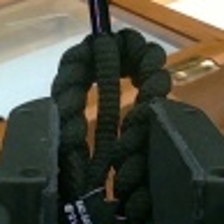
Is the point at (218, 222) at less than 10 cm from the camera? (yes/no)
yes

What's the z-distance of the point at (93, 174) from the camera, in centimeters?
9.6 cm

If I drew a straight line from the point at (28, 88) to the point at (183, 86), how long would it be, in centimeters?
10.6 cm

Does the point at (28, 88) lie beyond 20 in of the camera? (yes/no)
no

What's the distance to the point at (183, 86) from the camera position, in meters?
0.246 m

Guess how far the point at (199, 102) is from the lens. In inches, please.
10.2 in

